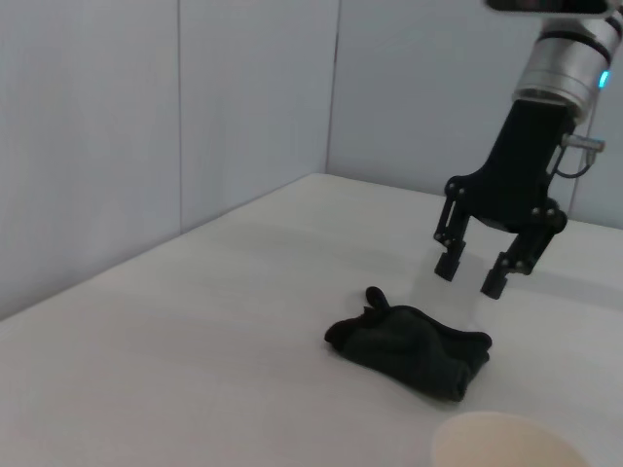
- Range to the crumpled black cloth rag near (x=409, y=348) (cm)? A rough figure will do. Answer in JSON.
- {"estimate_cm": 45}
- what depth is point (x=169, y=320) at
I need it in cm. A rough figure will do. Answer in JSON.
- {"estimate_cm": 52}
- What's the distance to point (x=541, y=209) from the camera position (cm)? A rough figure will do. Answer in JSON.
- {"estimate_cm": 44}
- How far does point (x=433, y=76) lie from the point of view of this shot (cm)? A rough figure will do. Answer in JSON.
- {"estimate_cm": 91}
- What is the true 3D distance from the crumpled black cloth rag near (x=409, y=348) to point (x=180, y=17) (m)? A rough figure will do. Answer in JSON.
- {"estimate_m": 0.41}
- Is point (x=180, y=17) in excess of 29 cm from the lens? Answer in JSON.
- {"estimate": true}
